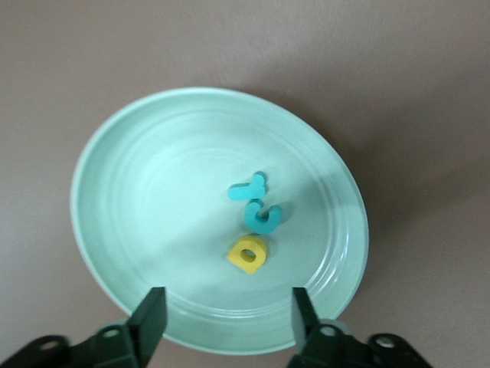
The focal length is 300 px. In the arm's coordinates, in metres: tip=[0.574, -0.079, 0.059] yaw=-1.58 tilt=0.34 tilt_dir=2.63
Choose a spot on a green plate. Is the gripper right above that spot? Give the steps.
Green plate: at (157, 221)
Where the gripper would land: (243, 251)
Offset right in the image ≈ -0.064 m
Offset up in the image ≈ 0.015 m
Image right, in the arm's axes = (cos(yaw), sin(yaw)) = (cos(-1.58), sin(-1.58)) = (-0.009, -1.000)
Image up, in the arm's axes = (-sin(yaw), cos(yaw)) = (1.000, -0.009)
Move = offset right · image right + offset up · image up = -0.064 · (-0.009, -1.000) + 0.015 · (1.000, -0.009) = (0.016, 0.064) m
New position = tip + move = (0.574, -0.079) + (0.016, 0.064) = (0.590, -0.015) m
Distance to move = √(0.016² + 0.064²) = 0.066 m
Lined up (within 0.02 m)? 0.066 ≥ 0.02, so no
